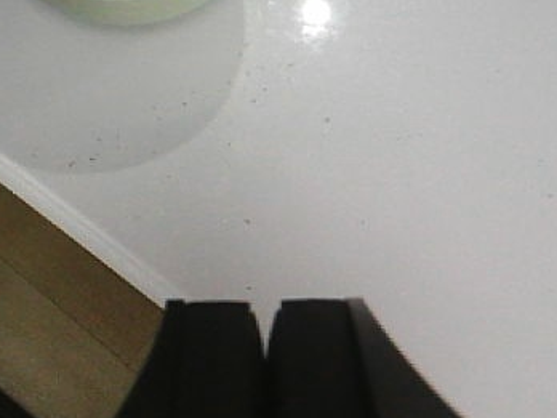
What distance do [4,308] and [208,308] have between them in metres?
1.135

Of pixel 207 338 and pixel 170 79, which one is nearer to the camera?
pixel 207 338

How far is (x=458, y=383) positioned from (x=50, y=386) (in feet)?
3.046

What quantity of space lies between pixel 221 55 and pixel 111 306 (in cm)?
87.7

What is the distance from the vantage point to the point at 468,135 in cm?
36.4

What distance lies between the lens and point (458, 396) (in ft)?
1.074

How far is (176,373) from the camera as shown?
94 mm

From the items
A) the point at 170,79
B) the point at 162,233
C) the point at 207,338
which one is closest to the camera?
the point at 207,338

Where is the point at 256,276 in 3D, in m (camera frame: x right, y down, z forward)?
(-0.009, 0.028, 0.334)

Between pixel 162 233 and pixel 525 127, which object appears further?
pixel 525 127

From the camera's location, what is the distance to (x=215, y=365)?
0.097 metres

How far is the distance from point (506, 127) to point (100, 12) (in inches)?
7.50

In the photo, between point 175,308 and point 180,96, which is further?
point 180,96

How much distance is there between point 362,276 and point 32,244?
3.106 feet

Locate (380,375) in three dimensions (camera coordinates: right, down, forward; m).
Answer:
(0.012, 0.019, 0.095)

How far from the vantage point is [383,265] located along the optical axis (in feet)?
1.120

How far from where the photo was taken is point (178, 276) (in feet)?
1.086

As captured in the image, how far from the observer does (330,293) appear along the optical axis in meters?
0.337

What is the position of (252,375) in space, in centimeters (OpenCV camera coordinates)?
(-0.3, 2.0, 9.6)

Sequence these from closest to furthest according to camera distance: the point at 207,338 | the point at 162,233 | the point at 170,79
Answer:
the point at 207,338 < the point at 162,233 < the point at 170,79

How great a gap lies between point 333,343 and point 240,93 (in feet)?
0.867

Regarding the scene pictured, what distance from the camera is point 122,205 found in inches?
13.30

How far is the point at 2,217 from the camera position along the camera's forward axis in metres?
1.199
